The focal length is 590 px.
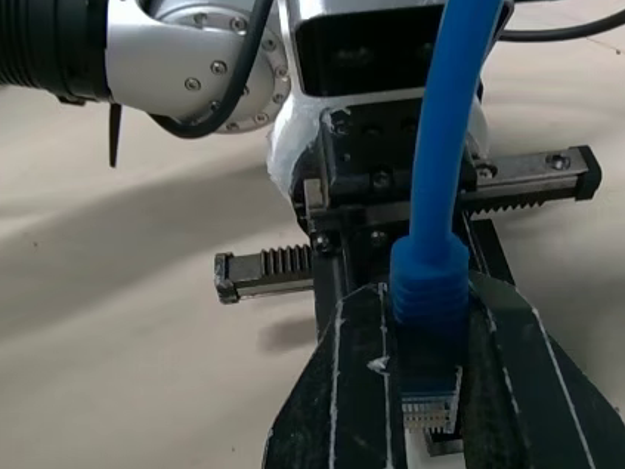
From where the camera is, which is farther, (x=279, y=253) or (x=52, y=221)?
(x=52, y=221)

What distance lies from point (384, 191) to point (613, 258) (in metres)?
0.089

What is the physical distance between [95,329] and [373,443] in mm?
164

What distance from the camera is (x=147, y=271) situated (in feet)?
0.738

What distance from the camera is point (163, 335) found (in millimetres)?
193

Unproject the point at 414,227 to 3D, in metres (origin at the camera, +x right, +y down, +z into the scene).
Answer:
(0.013, -0.001, 0.076)

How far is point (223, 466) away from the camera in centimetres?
14.6

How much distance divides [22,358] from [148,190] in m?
0.104

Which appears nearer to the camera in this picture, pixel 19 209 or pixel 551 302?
pixel 551 302

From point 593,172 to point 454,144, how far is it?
96 mm

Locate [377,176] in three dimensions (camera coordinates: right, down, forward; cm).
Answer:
(1.5, -1.4, 13.7)

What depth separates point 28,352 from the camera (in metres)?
0.202

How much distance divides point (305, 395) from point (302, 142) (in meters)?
0.099

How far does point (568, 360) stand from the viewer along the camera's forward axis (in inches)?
2.63

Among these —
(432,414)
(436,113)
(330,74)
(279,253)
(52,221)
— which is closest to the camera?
(436,113)

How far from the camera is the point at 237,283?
176mm

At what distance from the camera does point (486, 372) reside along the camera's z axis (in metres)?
0.069

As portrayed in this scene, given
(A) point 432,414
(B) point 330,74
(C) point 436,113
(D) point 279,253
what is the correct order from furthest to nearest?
(D) point 279,253
(B) point 330,74
(A) point 432,414
(C) point 436,113

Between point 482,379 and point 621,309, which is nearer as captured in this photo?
point 482,379

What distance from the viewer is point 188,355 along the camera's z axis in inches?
7.16

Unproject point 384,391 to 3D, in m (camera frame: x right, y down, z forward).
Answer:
(0.008, 0.018, 0.066)

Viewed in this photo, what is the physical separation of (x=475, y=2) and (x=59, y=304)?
0.200m

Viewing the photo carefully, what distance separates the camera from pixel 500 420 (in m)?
0.062
